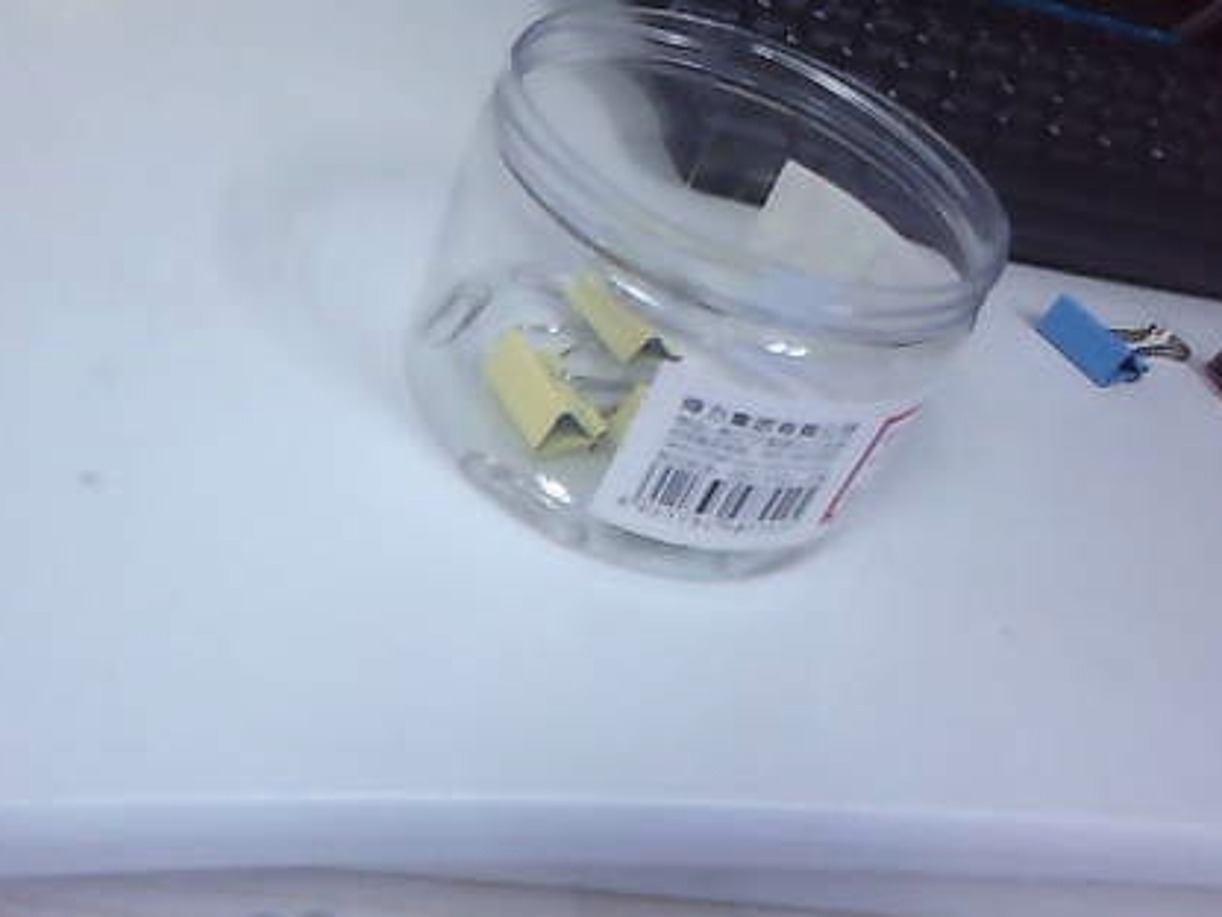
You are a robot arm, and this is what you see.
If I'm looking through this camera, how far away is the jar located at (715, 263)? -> 21.4 centimetres
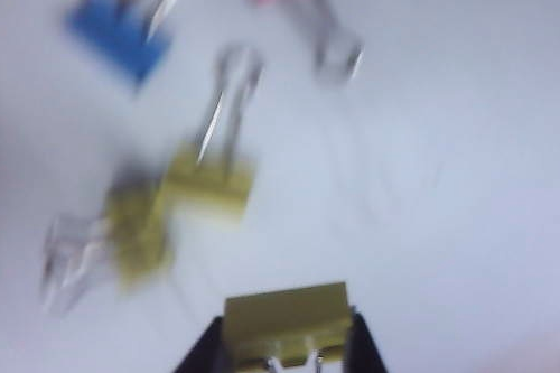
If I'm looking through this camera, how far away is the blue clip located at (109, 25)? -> 14.9 centimetres
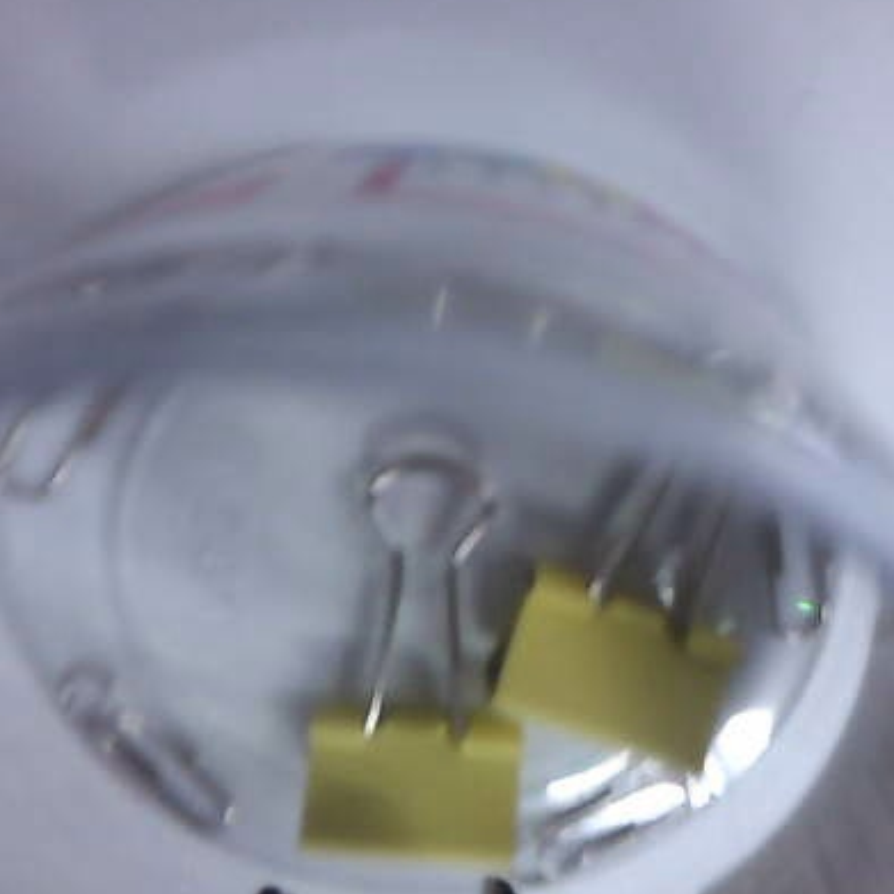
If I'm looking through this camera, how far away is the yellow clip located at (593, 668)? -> 11.3 centimetres
